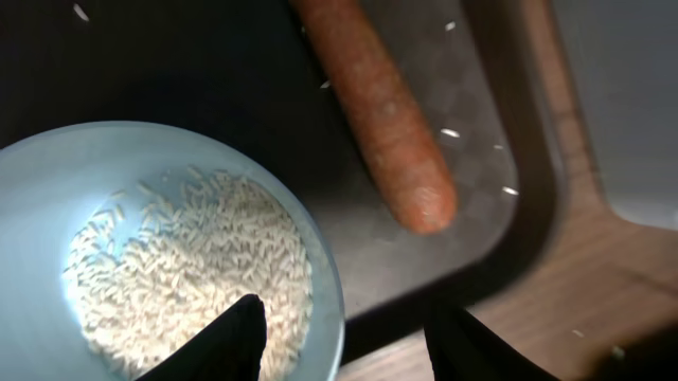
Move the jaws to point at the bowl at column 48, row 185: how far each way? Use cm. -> Adjust 9.5 cm to the left and 2.5 cm up.
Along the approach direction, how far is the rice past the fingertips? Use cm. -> 3.5 cm along the approach axis.
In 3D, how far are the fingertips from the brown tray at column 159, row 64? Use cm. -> My estimate: 11.3 cm.
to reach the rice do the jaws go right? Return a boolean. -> false
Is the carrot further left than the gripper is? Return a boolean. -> false
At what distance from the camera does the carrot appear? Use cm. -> 11.7 cm or so.
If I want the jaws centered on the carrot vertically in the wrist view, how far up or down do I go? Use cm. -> Should be 4.7 cm up.
